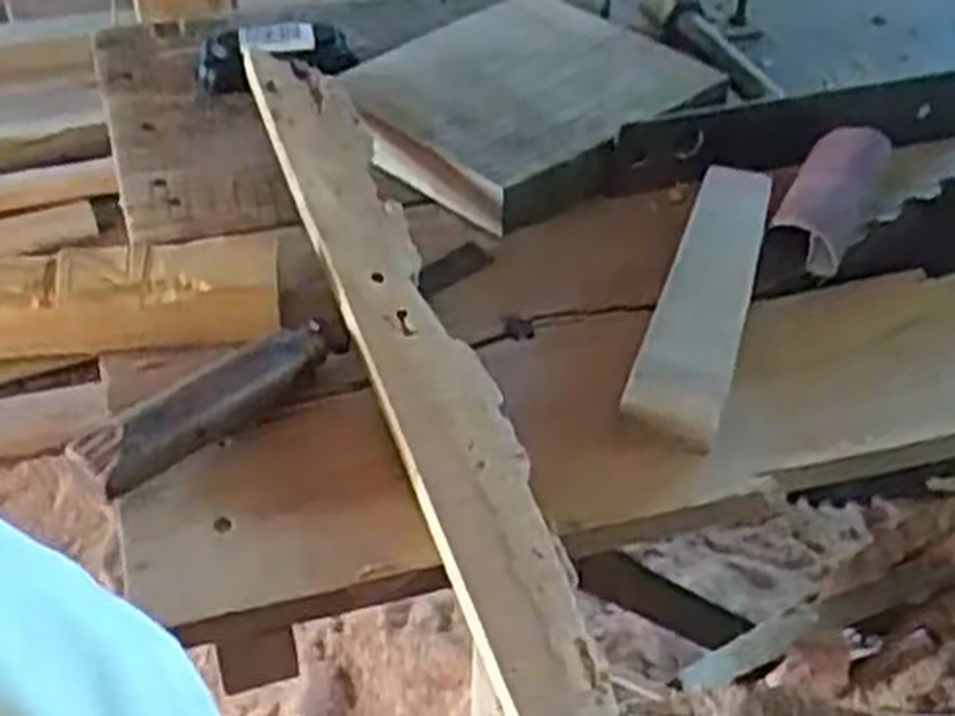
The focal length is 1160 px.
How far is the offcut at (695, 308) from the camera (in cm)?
58.8
